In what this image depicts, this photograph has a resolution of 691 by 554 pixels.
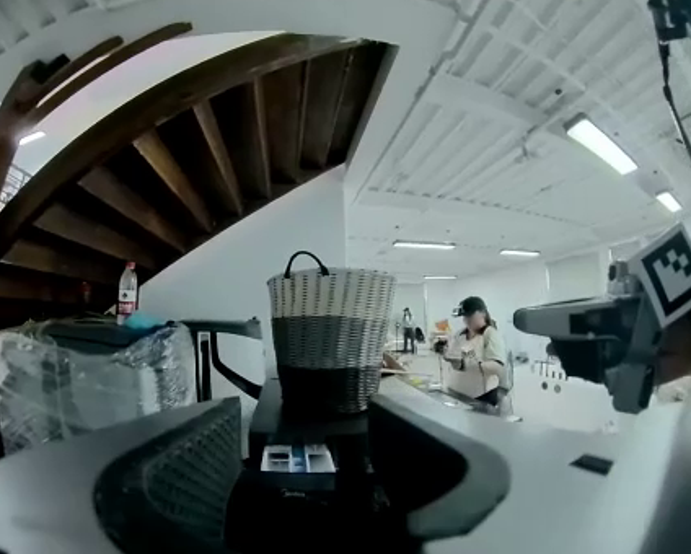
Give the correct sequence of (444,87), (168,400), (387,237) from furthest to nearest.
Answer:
1. (387,237)
2. (444,87)
3. (168,400)

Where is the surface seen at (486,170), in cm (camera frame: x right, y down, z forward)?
(163.4, -119.5, 255.4)

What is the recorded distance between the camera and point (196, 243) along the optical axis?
1827 mm

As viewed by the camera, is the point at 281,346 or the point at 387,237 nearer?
the point at 281,346

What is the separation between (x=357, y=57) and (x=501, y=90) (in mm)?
1133

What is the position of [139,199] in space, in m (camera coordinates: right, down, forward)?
(-1.163, -0.453, 1.070)

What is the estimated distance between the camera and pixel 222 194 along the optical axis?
1.537m

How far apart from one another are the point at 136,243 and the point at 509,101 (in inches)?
115.97

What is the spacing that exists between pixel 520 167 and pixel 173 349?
3460 millimetres

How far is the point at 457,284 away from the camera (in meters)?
5.583

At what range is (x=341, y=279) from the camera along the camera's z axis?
683 mm

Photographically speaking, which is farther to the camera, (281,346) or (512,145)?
(512,145)

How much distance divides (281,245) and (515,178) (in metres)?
2.902

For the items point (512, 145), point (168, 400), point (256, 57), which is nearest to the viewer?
point (168, 400)

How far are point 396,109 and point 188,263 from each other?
1985 millimetres

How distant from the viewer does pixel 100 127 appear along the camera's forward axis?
0.583m

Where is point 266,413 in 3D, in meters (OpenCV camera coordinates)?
(-0.226, 0.413, 0.657)

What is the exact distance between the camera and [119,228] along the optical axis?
1.166 meters

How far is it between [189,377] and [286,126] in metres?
1.476

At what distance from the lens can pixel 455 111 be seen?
68.12 inches

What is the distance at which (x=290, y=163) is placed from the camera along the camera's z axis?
1.778 meters

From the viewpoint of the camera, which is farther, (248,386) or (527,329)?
(248,386)

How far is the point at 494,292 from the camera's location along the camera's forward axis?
217.86 inches
